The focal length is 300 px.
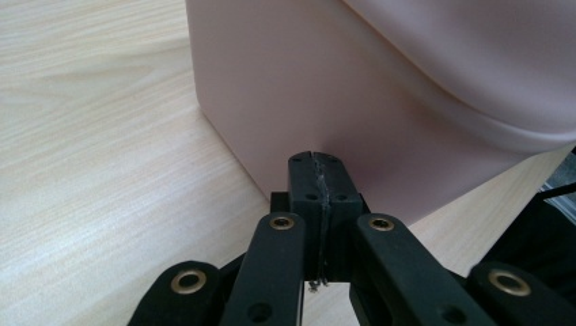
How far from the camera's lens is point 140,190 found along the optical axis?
0.167 m

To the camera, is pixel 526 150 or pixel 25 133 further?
pixel 25 133

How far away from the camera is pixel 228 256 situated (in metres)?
0.157

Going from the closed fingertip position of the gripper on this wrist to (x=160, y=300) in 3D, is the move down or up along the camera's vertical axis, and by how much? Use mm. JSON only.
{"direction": "down", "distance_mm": 18}

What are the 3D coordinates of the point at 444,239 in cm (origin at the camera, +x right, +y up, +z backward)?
(9.9, -4.8, -18.5)

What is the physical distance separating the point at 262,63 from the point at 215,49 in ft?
0.148

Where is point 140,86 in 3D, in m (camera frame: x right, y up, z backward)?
(-0.103, 0.054, -0.206)

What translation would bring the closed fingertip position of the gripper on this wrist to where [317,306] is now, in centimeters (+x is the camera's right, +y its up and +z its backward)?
(0.6, -6.7, -3.9)

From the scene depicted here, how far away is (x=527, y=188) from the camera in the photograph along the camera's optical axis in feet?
0.724

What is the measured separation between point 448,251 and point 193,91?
0.660 feet

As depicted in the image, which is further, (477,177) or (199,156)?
(199,156)

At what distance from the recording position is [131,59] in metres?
0.218

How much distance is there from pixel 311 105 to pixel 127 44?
0.658 ft

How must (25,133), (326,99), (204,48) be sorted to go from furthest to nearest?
(25,133) > (204,48) > (326,99)

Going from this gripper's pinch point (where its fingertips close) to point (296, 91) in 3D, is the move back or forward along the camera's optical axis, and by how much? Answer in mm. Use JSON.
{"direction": "back", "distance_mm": 20}

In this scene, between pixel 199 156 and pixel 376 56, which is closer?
pixel 376 56

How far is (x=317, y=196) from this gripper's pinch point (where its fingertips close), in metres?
0.031

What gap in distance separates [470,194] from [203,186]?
0.602 feet

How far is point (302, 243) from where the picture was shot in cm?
6.6

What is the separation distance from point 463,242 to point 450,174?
0.140 meters

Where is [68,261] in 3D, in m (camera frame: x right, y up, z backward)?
(-0.107, -0.048, -0.142)

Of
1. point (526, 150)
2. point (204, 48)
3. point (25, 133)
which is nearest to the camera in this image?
point (526, 150)

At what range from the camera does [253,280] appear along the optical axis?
0.056m

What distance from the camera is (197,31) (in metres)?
0.141

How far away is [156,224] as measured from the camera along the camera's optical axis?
159mm

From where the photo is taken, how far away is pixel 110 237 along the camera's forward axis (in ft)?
0.497

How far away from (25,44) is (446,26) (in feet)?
0.884
